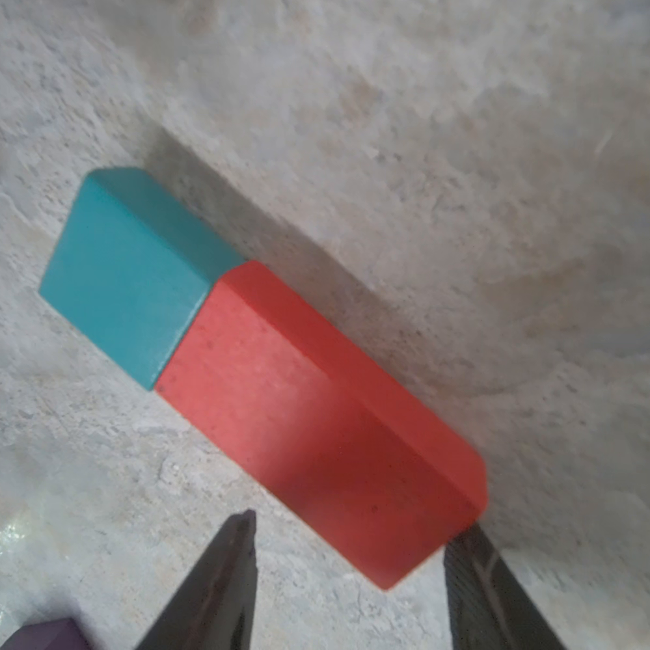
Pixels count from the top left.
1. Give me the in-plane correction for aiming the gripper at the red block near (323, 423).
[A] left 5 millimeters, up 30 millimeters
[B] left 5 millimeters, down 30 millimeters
A
